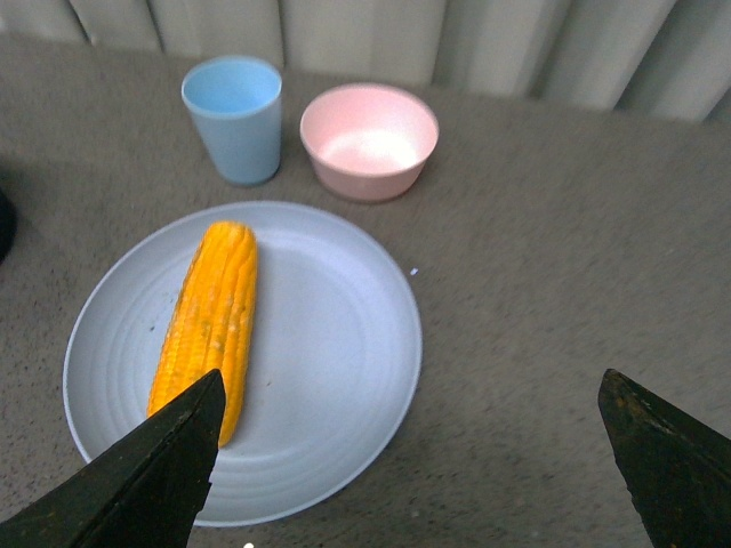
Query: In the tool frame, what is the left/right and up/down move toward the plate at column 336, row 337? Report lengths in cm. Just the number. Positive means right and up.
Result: -3.0, -12.7
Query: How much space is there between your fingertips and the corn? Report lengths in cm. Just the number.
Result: 19.8
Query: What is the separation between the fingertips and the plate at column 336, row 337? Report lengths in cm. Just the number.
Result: 22.5
